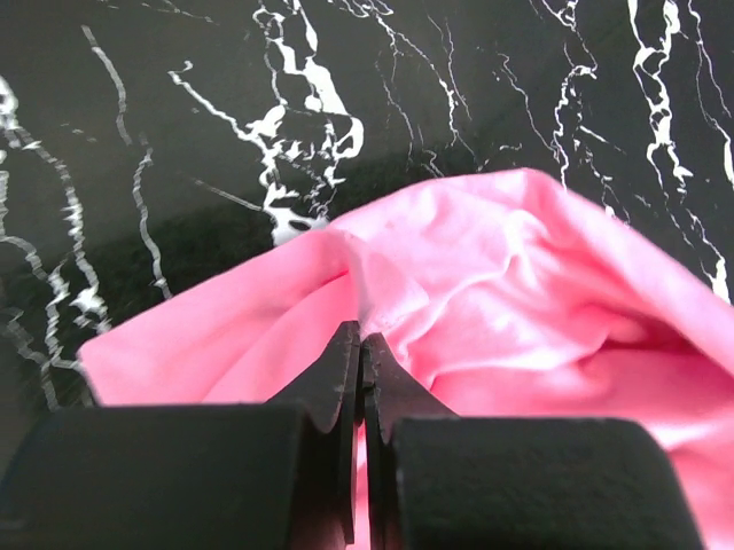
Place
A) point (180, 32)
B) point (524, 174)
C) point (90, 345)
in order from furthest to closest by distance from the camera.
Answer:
point (524, 174) > point (180, 32) > point (90, 345)

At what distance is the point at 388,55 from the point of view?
0.222m

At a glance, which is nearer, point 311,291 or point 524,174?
point 311,291

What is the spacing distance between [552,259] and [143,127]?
7.99 inches

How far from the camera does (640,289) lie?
0.212 meters

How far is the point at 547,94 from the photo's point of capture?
241mm

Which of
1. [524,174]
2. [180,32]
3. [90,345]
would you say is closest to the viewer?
[90,345]

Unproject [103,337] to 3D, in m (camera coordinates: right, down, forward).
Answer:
(-0.106, 0.023, 0.177)

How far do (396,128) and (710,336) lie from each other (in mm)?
172

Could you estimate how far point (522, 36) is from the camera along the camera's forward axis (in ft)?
0.788

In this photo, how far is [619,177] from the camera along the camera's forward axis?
0.248 metres

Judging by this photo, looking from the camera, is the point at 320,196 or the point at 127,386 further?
the point at 320,196

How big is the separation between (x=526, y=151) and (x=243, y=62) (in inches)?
5.85

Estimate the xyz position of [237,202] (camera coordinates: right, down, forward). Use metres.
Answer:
(-0.059, -0.035, 0.201)

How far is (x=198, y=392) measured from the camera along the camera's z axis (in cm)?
18.8

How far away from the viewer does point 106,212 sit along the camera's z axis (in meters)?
0.188

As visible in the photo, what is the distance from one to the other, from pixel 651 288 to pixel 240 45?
0.225 metres

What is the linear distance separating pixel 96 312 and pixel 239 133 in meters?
0.099

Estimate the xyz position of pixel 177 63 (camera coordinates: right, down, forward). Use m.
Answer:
(-0.086, -0.097, 0.199)

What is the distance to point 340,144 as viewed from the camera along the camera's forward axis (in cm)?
21.3

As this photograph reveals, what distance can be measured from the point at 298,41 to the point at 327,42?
0.045 ft

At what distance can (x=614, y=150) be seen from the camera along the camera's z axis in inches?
9.78
